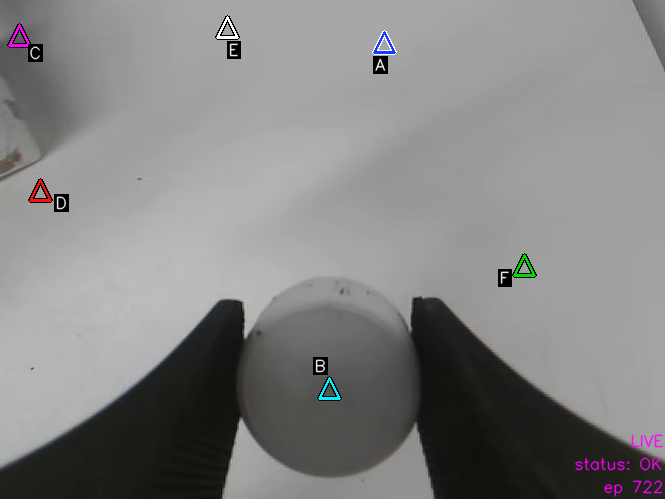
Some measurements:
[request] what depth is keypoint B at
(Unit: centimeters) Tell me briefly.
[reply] Roughly 11 centimetres.
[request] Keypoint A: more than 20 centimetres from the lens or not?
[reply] yes
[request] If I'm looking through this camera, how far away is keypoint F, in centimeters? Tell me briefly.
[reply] 33 centimetres or so.
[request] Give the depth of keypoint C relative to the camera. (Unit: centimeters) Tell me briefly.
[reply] Somewhere near 28 centimetres.
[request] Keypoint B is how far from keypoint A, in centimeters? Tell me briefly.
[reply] My estimate is 25 centimetres.
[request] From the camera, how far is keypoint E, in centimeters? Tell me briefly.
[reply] Approximately 30 centimetres.
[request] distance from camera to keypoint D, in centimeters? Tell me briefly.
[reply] Its depth is about 29 centimetres.
